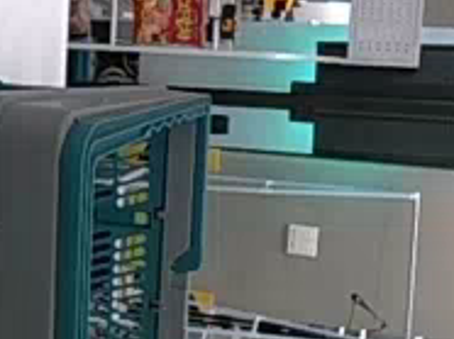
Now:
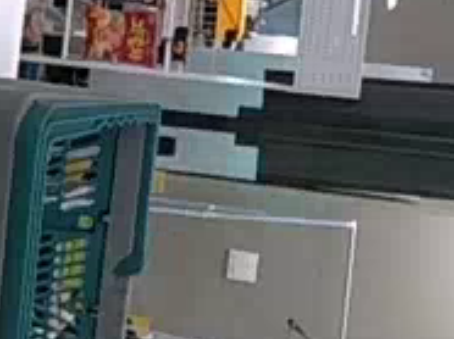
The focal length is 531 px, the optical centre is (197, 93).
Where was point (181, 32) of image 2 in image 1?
[229, 10]
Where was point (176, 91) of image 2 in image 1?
[227, 70]
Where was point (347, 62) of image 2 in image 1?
[404, 32]
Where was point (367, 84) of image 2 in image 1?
[426, 51]
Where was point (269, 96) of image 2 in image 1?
[323, 69]
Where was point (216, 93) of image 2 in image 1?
[267, 70]
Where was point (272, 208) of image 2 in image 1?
[332, 181]
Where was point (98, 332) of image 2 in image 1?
[161, 327]
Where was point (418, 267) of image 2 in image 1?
out of view
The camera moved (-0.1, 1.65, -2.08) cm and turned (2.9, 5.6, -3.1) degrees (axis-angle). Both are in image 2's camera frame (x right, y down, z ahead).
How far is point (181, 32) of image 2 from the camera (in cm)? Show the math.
Match in image 1: (229, 10)
Lens distortion: small
Without the rotation = (229, 10) rotated by (-2.9, -5.6, 3.1) degrees = (181, 38)
Parallax in y = 38 - 32 = 6 px, too small to triangulate
Estimated depth ≈ 144.1 cm
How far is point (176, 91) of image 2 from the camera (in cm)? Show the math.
Match in image 1: (227, 70)
Lens distortion: small
Without the rotation = (227, 70) rotated by (-2.9, -5.6, 3.1) degrees = (176, 97)
Parallax in y = 97 - 91 = 6 px, too small to triangulate
Estimated depth ≈ 235.2 cm
